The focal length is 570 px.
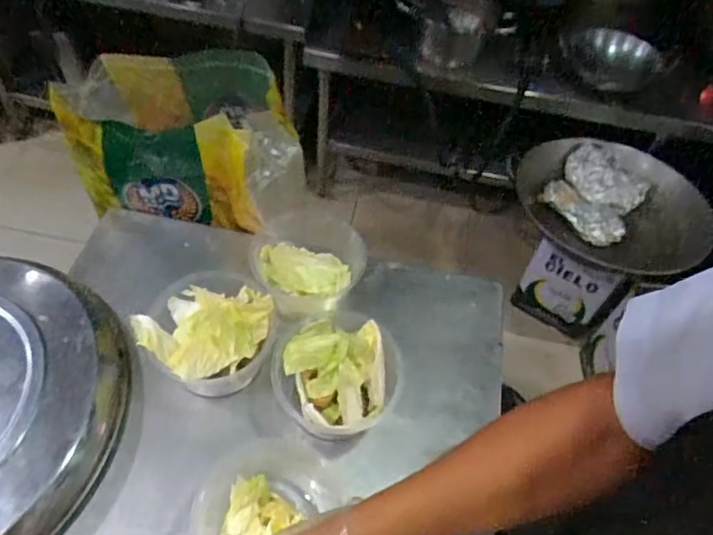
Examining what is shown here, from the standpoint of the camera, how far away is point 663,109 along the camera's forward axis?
1.43 metres

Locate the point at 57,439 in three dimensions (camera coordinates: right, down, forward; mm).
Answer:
(-317, 182, 600)

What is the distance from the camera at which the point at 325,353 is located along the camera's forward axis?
645 mm

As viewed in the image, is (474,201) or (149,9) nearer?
(149,9)

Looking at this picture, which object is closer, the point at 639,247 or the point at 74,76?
the point at 639,247

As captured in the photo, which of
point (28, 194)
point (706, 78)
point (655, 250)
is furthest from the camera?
point (28, 194)

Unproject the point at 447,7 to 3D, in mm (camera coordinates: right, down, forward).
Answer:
(207, -590, 1288)

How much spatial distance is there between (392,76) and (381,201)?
45.6cm

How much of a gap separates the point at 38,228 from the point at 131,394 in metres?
1.27

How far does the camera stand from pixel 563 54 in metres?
1.53

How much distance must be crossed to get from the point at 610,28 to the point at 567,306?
0.73 metres

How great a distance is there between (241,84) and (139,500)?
55.4 cm

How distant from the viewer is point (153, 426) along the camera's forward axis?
660mm

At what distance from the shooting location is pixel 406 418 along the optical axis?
2.262 ft

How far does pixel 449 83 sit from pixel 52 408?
3.823 feet

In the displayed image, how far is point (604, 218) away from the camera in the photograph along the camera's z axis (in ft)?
4.85

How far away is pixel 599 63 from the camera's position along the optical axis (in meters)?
1.58

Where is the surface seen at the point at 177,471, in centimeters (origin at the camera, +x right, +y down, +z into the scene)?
(-20.2, 22.9, 63.9)

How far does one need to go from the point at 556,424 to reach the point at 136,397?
1.569 ft

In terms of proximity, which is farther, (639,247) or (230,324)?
(639,247)

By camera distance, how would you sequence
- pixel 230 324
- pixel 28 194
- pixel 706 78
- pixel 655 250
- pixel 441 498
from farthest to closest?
pixel 28 194 > pixel 655 250 > pixel 706 78 > pixel 230 324 > pixel 441 498

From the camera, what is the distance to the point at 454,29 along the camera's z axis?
1.37 m

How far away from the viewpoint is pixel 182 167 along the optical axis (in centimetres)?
75.9
